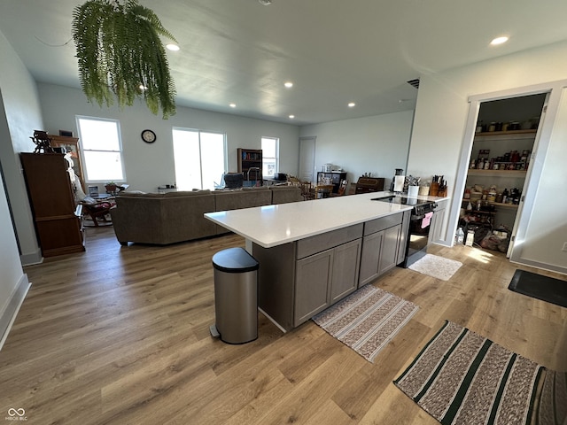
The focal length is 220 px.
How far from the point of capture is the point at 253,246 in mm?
1999

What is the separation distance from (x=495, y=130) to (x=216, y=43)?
4.70m

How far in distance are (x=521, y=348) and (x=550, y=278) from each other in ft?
6.19

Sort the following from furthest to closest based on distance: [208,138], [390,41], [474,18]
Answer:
[208,138]
[390,41]
[474,18]

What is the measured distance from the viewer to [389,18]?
2.30m

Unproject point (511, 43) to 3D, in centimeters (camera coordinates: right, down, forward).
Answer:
(278, -205, 272)

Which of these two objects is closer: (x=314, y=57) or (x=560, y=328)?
(x=560, y=328)

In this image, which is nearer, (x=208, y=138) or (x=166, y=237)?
(x=166, y=237)

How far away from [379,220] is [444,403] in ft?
4.76

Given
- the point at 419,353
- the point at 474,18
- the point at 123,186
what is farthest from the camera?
the point at 123,186

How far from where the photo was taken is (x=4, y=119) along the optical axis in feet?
8.58

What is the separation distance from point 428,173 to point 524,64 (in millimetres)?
1709

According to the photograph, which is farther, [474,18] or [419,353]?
[474,18]

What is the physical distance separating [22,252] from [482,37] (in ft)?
20.4

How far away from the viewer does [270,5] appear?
84.9 inches

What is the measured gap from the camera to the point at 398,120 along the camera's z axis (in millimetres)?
6516

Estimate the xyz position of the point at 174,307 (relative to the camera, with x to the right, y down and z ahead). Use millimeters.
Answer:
(-1053, 916, 2148)

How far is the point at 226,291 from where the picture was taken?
164 cm

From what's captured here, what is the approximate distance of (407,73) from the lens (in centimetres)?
366

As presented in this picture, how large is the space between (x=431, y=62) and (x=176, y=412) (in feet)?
15.6

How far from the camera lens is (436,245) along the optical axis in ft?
12.9

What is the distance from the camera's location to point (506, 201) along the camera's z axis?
382cm

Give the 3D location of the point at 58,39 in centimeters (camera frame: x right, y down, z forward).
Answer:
(-289, -222, 287)
